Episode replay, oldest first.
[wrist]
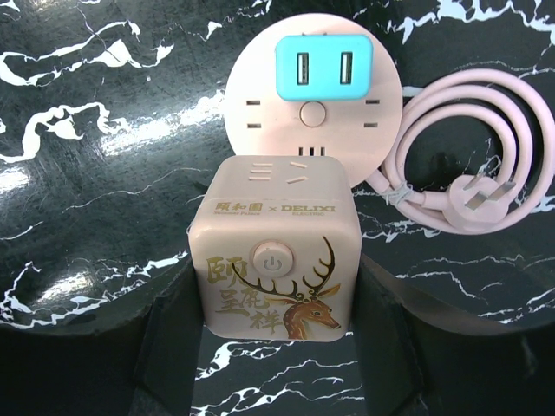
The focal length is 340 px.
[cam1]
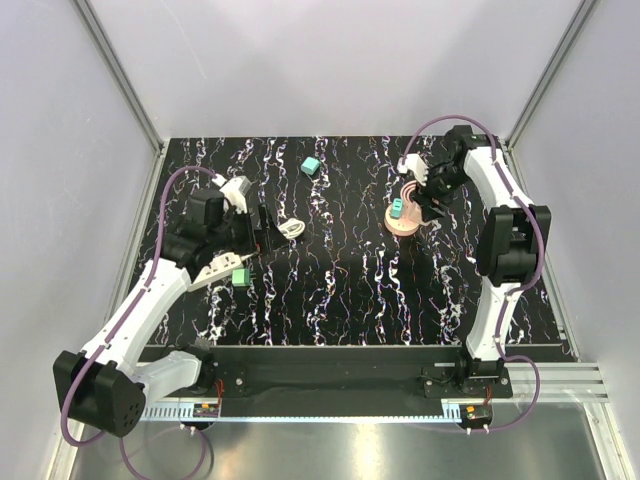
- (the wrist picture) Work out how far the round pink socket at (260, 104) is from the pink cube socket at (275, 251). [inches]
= 4.4
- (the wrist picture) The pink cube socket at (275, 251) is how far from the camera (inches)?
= 4.2
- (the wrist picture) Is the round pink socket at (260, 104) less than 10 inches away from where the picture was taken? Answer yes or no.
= yes
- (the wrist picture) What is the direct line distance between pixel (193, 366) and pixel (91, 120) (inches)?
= 7.1
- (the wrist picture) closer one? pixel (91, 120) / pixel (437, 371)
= pixel (437, 371)
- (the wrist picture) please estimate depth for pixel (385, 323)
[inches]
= 3.6
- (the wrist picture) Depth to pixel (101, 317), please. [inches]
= 3.0
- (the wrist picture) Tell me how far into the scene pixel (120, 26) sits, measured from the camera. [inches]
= 7.9
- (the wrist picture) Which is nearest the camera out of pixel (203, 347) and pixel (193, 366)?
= pixel (193, 366)
